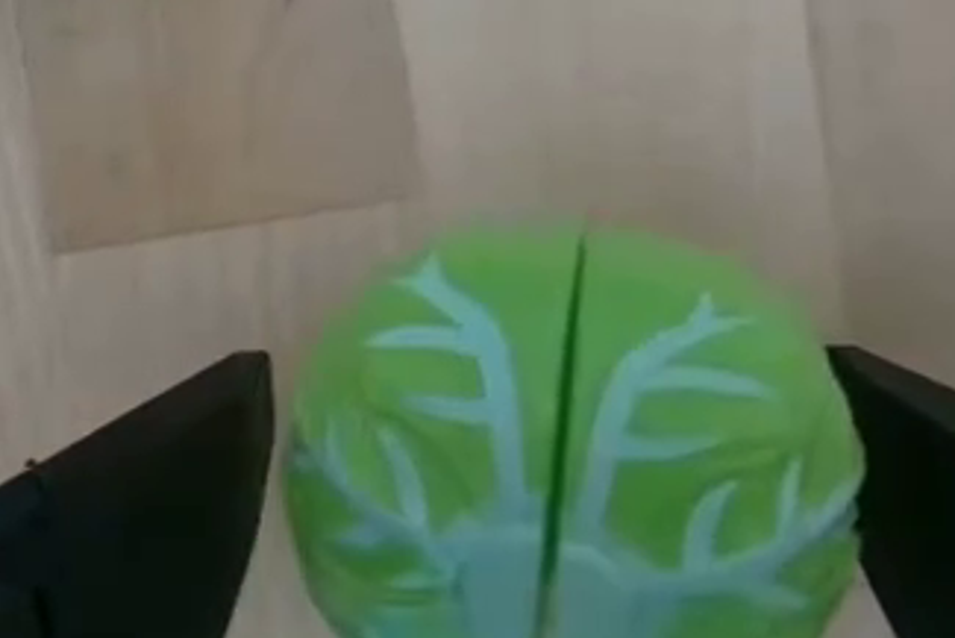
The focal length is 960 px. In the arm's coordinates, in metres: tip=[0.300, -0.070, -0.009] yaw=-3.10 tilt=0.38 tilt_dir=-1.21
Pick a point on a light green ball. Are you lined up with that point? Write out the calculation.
Light green ball: pixel (565, 483)
Where the gripper would land: (543, 387)
Error right in the image ≈ 0.003 m
Error up in the image ≈ -0.002 m
Image right, in the arm's axes = (cos(yaw), sin(yaw)) = (cos(-3.10), sin(-3.10)) = (-0.999, -0.042)
Image up, in the arm's axes = (-sin(yaw), cos(yaw)) = (0.042, -0.999)
Move = error right · image right + error up · image up = 0.003 · (-0.999, -0.042) + (-0.002) · (0.042, -0.999) = (-0.003, 0.002) m
Goal = tip + move = (0.300, -0.070) + (-0.003, 0.002) = (0.297, -0.068) m
Length of the move = √((-0.003)² + 0.002²) = 0.004 m
Lined up (within 0.02 m)? 0.004 < 0.02, so yes
